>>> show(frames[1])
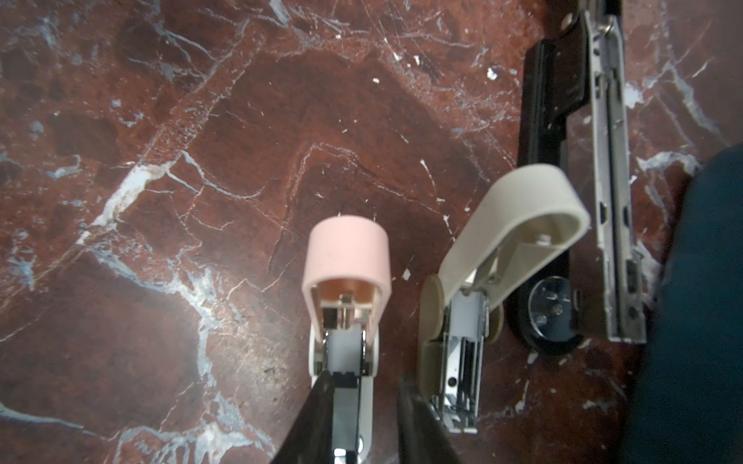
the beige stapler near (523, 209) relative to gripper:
right: 4.3 cm / up: 6.2 cm / forward: 0.1 cm
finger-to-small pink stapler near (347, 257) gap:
5.7 cm
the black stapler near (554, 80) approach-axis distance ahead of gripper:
8.7 cm
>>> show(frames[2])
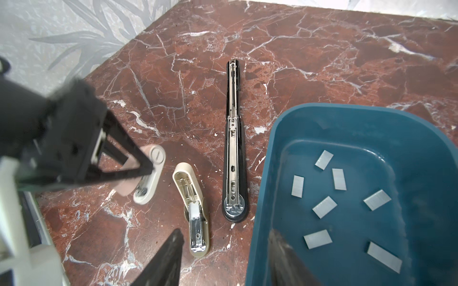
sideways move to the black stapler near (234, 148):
right: 1.9 cm
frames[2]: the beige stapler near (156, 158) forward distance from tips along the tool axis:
11.5 cm
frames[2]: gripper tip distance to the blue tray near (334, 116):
19.5 cm
